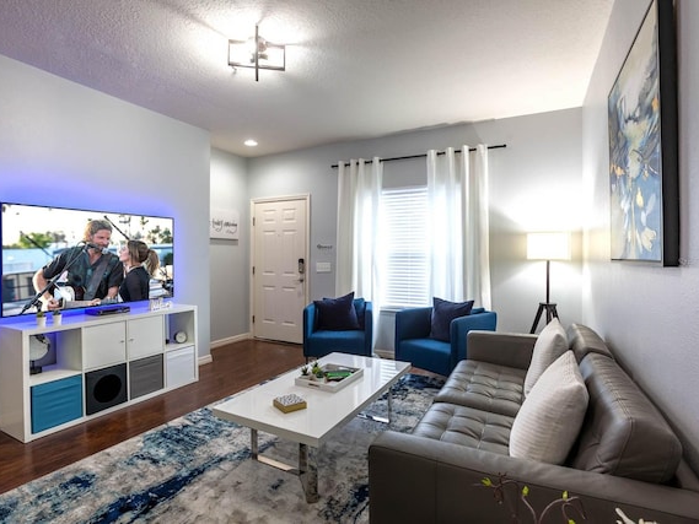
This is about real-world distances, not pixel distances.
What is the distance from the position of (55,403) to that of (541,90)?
458 centimetres

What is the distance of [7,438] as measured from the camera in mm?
2543

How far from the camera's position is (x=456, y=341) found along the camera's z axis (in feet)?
10.7

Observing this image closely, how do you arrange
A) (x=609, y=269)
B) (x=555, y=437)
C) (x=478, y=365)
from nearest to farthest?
(x=555, y=437), (x=609, y=269), (x=478, y=365)

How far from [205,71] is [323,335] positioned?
2.57m

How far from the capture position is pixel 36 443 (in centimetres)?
246

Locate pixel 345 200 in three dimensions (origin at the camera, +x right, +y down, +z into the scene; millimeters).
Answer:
(-51, -773, 4814)

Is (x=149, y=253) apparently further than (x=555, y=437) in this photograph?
Yes

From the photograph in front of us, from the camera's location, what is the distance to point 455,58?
2815 millimetres

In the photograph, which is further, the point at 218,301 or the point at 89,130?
the point at 218,301

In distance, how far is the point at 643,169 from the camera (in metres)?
1.57

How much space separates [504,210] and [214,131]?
3.37 meters

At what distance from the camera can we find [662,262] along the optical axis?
1337 mm

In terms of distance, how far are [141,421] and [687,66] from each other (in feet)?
11.7

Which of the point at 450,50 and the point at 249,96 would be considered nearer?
the point at 450,50

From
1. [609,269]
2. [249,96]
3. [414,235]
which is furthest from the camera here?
[414,235]

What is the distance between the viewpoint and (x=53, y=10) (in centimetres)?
220

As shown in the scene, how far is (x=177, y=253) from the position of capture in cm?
401

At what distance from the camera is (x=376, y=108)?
148 inches

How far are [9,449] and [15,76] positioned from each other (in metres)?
2.63

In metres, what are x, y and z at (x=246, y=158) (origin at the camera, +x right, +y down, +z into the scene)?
(-1.53, -1.53, 5.61)

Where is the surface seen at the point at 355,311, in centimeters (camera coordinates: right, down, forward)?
(6, 54, 419)

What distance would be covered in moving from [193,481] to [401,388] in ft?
6.29
